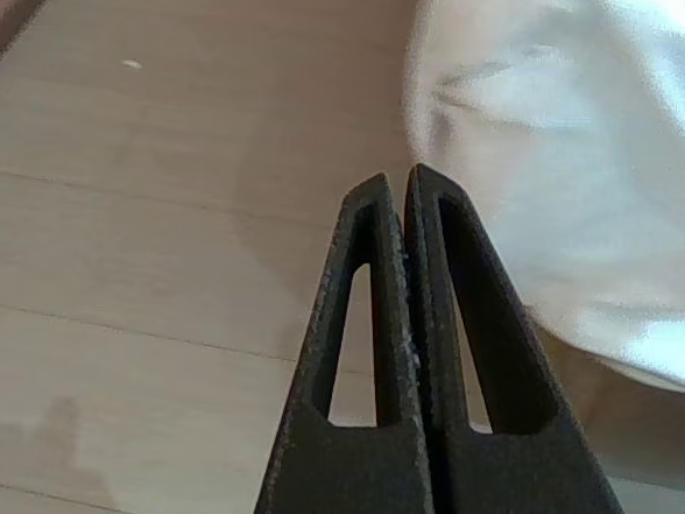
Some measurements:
Looking through the camera, the spot at pixel (399, 107) is about 1106 millimetres away.
Along the optical axis, the spot at pixel (146, 1) is offset behind the spot at pixel (678, 11) by 882 millimetres.
The camera depth at the spot at pixel (64, 419) is 799 millimetres.
Depth-wise, of the spot at pixel (147, 147) and the spot at pixel (84, 8), the nearer is the spot at pixel (147, 147).
Along the camera's viewing axis, the spot at pixel (157, 36) is 1193 millimetres out.
The Euclidean distance from the spot at pixel (399, 107) to the spot at pixel (678, 11) measures 750 millimetres.
